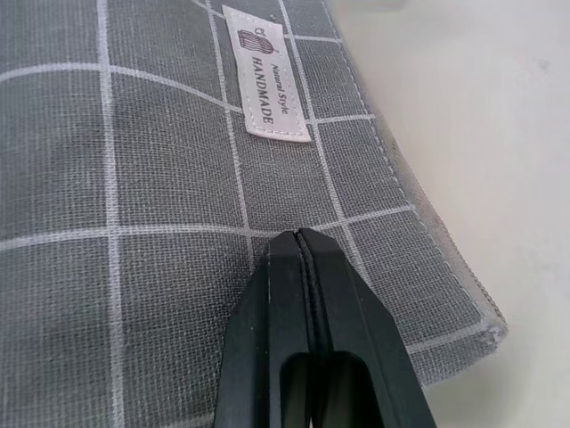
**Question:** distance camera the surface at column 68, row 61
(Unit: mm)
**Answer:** Looks like 90 millimetres.

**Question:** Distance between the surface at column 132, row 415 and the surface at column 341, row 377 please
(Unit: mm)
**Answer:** Around 42 millimetres, point to point.

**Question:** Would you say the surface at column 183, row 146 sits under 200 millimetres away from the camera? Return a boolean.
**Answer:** true

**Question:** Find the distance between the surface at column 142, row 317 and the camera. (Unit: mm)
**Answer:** Looks like 76 millimetres.

